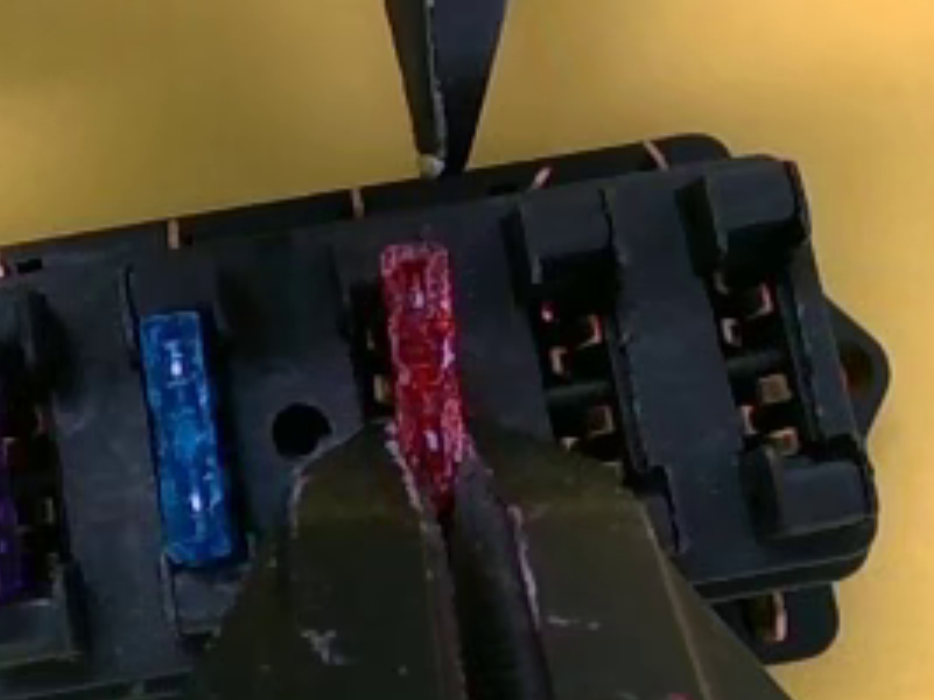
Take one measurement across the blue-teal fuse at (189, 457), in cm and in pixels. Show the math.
True span ≈ 2.2 cm
Edges: (170, 311), (204, 565)
Apparent span = √((204 − 170)² + (565 − 311)²) = 256 px
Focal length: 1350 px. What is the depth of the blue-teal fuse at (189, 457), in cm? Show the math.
Depth = focal length × true span ÷ apparent span = 1350 × 2.2 ÷ 256 = 11.6 cm
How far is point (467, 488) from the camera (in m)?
0.09
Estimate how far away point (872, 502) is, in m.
0.11
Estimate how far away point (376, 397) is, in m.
0.12
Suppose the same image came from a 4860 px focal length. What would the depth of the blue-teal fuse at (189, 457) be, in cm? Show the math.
Depth = focal length × true span ÷ apparent span = 4860 × 2.2 ÷ 256 = 41.8 cm
